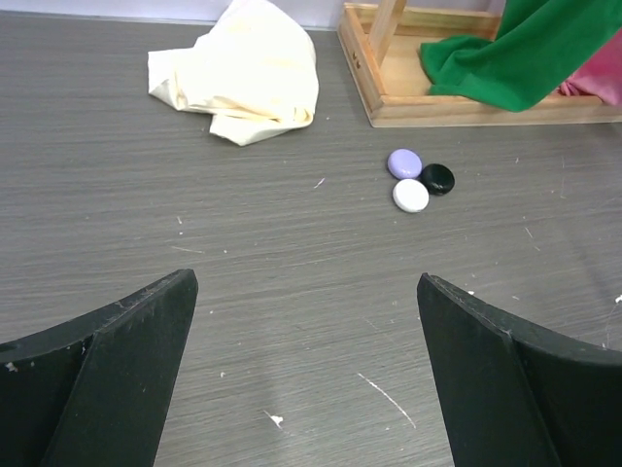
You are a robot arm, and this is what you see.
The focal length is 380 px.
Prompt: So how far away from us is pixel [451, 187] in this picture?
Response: 53.6cm.

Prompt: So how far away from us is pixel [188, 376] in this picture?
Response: 37.2cm.

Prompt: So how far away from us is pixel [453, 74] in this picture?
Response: 64.4cm.

